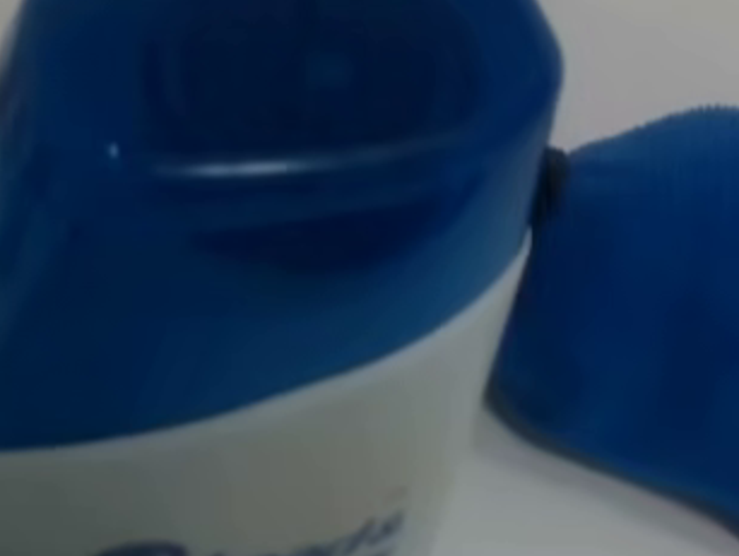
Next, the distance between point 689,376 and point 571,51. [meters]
Just about 0.144 meters.

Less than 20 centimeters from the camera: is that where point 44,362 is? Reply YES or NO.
YES

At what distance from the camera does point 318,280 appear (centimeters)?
That's 11.3 centimeters.

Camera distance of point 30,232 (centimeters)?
11.0 centimeters or so.

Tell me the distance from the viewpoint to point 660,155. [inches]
That's 10.3 inches.

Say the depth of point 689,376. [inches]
I'd say 10.4 inches.

